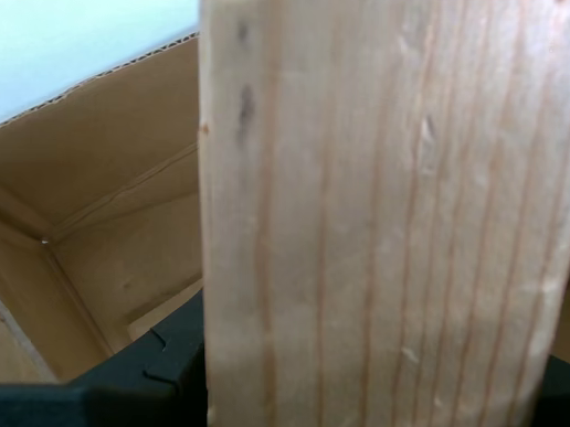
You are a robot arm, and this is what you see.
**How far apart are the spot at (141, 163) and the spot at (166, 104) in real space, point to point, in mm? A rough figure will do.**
approximately 50 mm

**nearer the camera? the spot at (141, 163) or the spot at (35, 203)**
the spot at (35, 203)

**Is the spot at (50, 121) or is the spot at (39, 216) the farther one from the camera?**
the spot at (39, 216)

